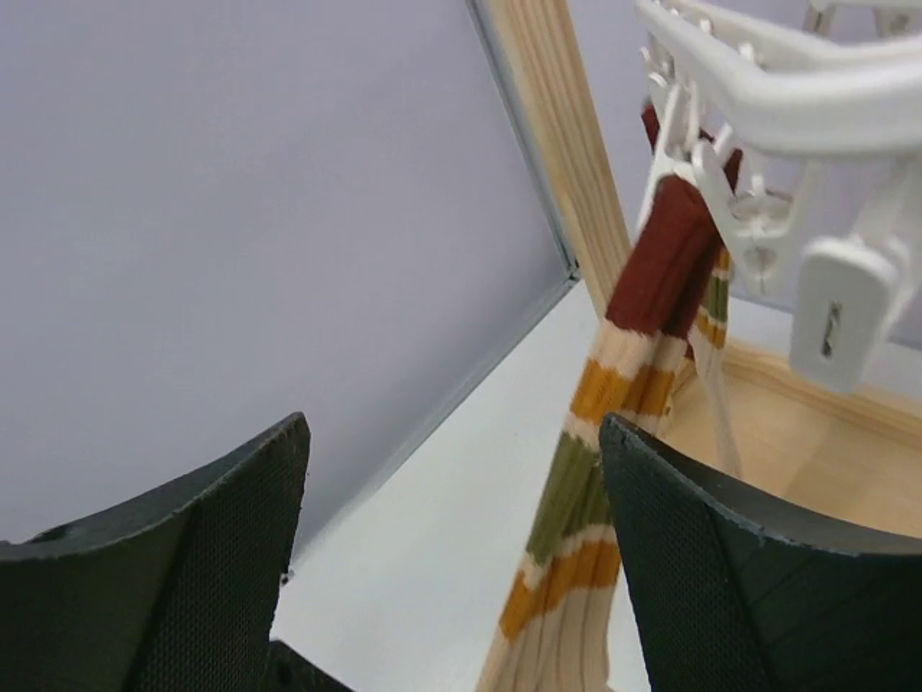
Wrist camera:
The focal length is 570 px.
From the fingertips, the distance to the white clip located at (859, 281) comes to ten centimetres.
